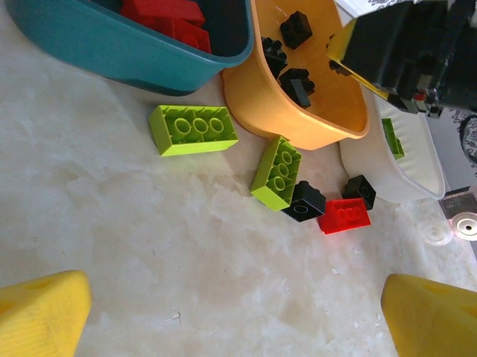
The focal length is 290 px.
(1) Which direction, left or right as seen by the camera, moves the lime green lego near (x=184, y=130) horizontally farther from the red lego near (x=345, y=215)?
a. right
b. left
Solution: b.
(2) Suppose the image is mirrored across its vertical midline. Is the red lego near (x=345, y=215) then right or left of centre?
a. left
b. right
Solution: a.
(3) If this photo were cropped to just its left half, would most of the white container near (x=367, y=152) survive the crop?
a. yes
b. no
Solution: b.
